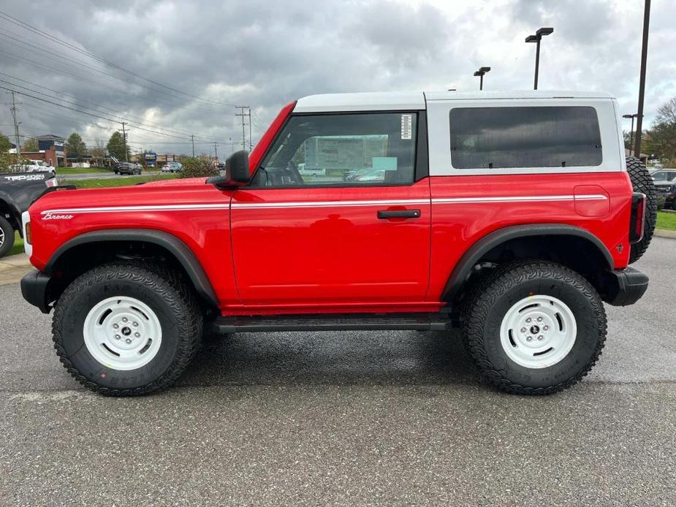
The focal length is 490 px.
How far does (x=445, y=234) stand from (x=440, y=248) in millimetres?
93

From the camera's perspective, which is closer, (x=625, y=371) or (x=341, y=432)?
(x=341, y=432)

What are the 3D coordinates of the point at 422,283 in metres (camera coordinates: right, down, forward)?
(0.54, 0.20, 3.18)

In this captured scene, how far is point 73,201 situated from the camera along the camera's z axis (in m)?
3.17

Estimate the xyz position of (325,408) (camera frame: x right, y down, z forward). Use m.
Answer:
(-0.08, 0.96, 3.04)

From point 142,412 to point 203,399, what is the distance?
0.37 m

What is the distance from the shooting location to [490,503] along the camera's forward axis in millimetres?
2166

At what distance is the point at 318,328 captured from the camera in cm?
320

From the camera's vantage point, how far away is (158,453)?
8.46 ft

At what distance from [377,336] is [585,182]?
2163 mm

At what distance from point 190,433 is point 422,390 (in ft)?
4.89

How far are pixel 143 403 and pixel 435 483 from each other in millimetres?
1900

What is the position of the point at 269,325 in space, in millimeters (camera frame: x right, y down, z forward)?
(-446, 467, 3203)

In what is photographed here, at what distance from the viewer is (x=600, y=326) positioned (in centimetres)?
311

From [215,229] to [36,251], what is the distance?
1201 mm

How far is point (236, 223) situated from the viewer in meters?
3.09

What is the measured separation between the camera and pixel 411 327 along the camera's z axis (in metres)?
3.18

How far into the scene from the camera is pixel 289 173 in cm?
322

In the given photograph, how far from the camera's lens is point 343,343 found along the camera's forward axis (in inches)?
167
